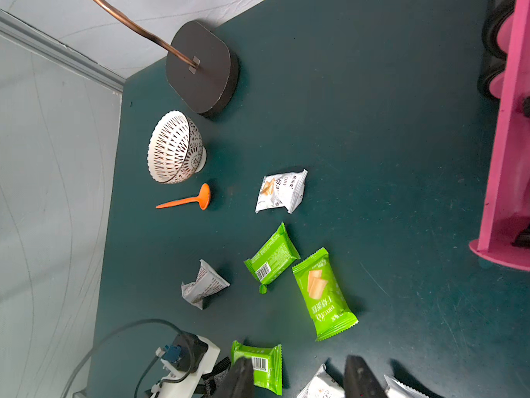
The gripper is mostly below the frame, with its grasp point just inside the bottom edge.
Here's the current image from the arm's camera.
(1) Operator question: how far should I jog the arm left/right and up/down to center on the pink drawer near 511,121?
Solution: right by 11.7 cm; up by 7.3 cm
(2) How far forward until the jaws are level with the pink drawer near 511,121?
Solution: 8.7 cm
